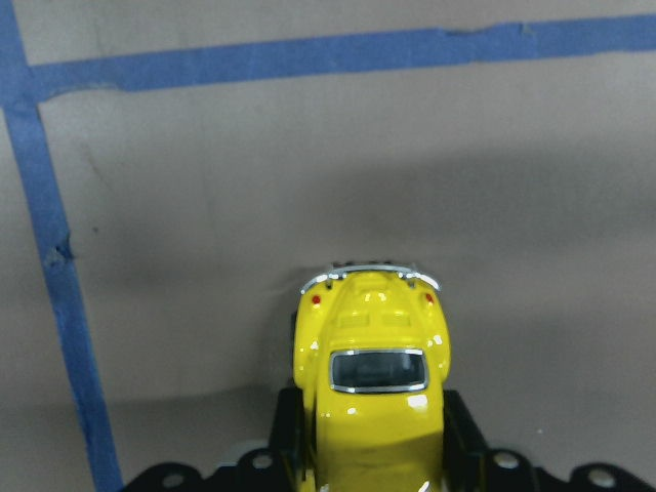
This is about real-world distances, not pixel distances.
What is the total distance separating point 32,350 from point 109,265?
0.132 feet

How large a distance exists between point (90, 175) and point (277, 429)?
9.2 cm

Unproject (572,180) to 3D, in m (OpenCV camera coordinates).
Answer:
(0.073, -0.019, 0.143)

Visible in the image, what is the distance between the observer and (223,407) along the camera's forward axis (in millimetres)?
160

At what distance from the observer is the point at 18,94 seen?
13.5 centimetres

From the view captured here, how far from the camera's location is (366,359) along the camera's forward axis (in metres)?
0.131

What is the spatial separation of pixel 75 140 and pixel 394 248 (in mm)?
100

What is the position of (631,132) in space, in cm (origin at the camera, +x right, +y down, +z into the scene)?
(8.9, -3.3, 14.0)

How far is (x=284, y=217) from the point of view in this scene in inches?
5.71

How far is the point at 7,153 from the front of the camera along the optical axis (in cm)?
13.9

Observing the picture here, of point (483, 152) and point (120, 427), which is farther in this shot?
point (120, 427)

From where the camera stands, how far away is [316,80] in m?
0.136

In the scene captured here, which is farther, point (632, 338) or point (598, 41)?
point (632, 338)

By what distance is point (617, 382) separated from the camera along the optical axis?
0.524 feet

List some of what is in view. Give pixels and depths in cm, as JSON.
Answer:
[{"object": "car", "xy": [373, 360], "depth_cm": 13.1}]

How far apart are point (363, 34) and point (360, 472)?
0.121 metres

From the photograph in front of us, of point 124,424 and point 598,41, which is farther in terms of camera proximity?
point 124,424

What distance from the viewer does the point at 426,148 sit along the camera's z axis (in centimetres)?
14.1
